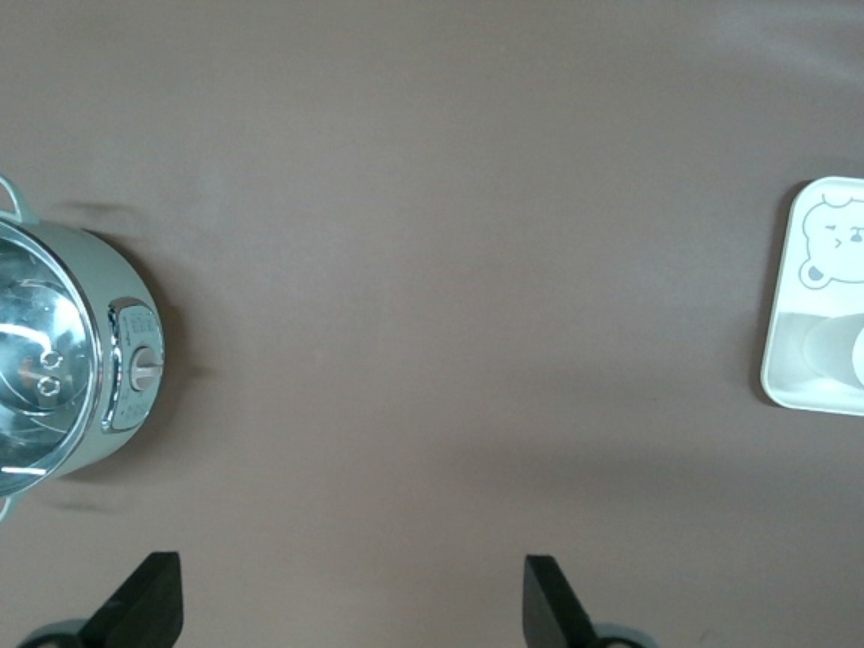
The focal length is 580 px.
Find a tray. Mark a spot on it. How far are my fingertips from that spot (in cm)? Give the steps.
Where the fingertips would meet: at (352, 586), depth ≈ 16.4 cm
Tray: at (812, 321), depth ≈ 56.0 cm
Forward = object depth - fingertip depth = 56.0 - 16.4 = 39.6 cm
Right of the fingertips ≈ 42.2 cm
Down from the fingertips ≈ -10.6 cm
Total distance = √(forward² + right² + down²) = √(39.6² + 42.2² + (-10.6)²) = 58.8 cm
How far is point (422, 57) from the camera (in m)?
0.559
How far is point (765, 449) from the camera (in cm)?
58.0
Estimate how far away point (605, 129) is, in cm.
55.6
